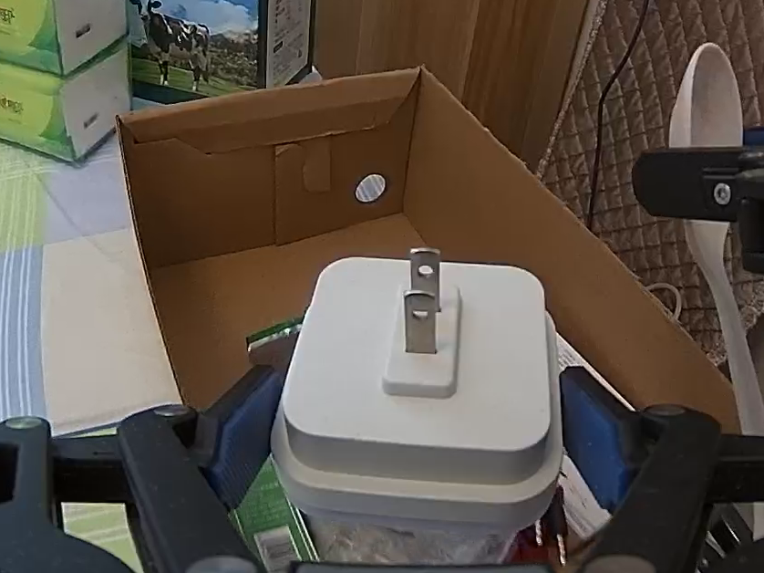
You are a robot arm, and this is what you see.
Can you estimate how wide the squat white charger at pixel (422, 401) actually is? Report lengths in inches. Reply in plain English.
A grasp on the squat white charger at pixel (422, 401) requires a jaw opening of about 2.2 in.
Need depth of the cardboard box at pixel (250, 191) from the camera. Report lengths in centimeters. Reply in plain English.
Measured from the camera, the cardboard box at pixel (250, 191) is 45.8 cm away.
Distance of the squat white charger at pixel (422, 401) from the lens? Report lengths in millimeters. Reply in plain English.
Measured from the camera, the squat white charger at pixel (422, 401) is 129 mm away.
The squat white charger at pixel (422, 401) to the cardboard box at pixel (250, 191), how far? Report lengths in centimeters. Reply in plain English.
Going straight from the squat white charger at pixel (422, 401) to the cardboard box at pixel (250, 191) covers 35.3 cm.
